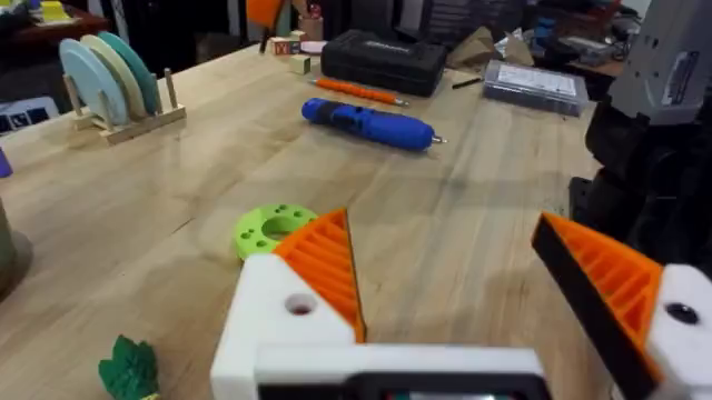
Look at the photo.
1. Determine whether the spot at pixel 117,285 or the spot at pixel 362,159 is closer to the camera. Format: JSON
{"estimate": "spot at pixel 117,285"}
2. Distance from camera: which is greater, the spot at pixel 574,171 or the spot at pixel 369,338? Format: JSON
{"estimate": "spot at pixel 574,171"}
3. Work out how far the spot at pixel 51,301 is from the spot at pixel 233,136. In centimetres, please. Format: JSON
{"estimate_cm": 32.2}
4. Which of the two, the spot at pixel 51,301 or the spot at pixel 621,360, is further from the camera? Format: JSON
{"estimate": "spot at pixel 51,301"}
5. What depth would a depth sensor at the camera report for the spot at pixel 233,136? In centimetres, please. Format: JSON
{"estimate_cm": 58.9}
